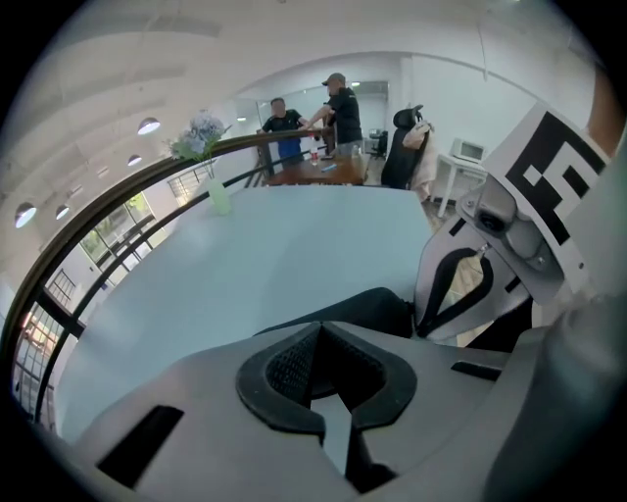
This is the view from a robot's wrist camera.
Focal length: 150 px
Going straight from the surface at (x=433, y=314) to the case at (x=364, y=308) covers 7 cm.
Measured point to point, the surface at (x=291, y=127) and the surface at (x=334, y=184) are 178 cm apart.
Relative to the camera, the case at (x=364, y=308) sits at a depth of 12 cm.
The distance from the camera to the surface at (x=366, y=159) is 105 cm.
Looking through the camera, the surface at (x=433, y=314) is about 11 cm away.
Relative to the camera, the surface at (x=291, y=127) sits at a depth of 172 cm.
From the camera's viewpoint, the closer of the surface at (x=398, y=178) and the surface at (x=334, y=184) is the surface at (x=334, y=184).
The distance between the lens and the surface at (x=322, y=212) is 36 cm.
